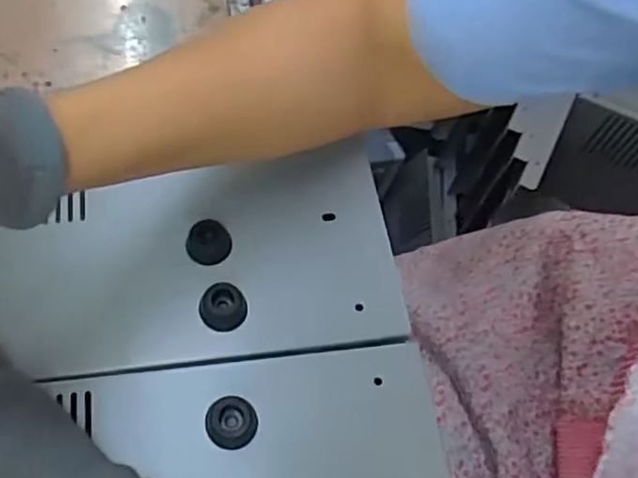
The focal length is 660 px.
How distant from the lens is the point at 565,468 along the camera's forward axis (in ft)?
1.425

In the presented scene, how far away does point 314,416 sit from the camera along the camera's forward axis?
0.329 m

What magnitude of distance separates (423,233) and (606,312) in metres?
0.343

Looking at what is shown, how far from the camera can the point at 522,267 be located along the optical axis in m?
0.485

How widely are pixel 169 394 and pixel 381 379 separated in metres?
0.106

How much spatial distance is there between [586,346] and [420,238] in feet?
1.165

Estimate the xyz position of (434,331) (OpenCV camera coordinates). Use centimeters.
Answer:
(7.7, 6.3, 47.4)

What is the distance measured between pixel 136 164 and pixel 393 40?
5.81 inches

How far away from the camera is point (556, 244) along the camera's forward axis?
1.611ft

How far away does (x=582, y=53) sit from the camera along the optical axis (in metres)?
0.276

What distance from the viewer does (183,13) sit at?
0.457 metres

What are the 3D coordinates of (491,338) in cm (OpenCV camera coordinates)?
(11.2, 6.6, 46.0)

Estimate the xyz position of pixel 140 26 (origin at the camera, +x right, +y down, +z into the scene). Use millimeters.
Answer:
(-126, -148, 444)

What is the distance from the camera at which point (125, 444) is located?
0.307 meters

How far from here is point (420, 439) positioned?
0.329 m

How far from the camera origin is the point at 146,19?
1.469 feet
